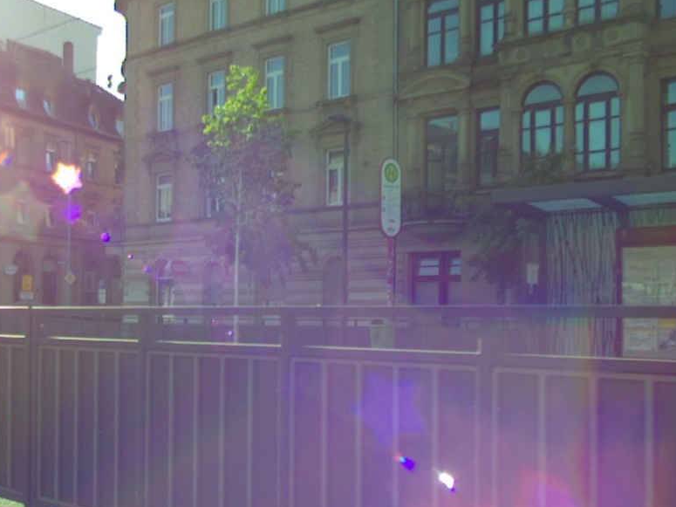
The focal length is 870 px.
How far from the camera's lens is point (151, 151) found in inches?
1478

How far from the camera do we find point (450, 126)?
99.3 ft

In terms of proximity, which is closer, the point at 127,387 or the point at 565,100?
the point at 127,387

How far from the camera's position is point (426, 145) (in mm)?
30432

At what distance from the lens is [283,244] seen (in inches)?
1136

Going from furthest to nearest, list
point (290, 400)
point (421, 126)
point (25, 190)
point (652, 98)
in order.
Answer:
point (25, 190)
point (421, 126)
point (652, 98)
point (290, 400)

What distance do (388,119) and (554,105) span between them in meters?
6.04

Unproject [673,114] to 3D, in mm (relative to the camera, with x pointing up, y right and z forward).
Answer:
(3742, 9200, 26635)

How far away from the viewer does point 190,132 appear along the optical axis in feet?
119

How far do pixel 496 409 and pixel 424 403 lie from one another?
41.2 inches

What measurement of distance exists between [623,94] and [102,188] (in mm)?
38836

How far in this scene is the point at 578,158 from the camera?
26806 mm

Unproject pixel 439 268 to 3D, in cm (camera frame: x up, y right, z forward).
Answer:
(-50, 323, 3008)

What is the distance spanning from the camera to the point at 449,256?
29.9 metres

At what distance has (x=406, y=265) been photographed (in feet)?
99.7

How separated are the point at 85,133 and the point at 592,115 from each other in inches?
1446

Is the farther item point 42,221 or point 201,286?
point 42,221

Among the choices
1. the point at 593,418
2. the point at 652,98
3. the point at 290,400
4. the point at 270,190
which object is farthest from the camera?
the point at 652,98

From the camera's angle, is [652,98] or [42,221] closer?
[652,98]

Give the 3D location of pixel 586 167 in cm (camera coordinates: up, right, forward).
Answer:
(236, 691, 2660)

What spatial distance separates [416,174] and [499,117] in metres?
3.60

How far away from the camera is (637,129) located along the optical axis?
25.6 metres

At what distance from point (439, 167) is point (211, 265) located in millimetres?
10105
